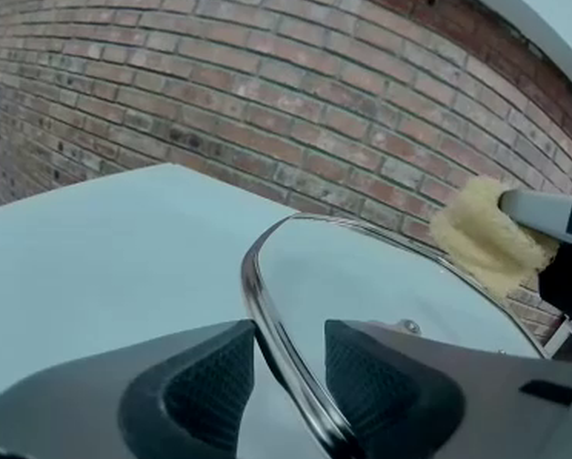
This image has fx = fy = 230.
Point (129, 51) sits 19.0 in from the camera.
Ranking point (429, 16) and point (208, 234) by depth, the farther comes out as point (429, 16).
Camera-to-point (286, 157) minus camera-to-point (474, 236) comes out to 15.7 in.
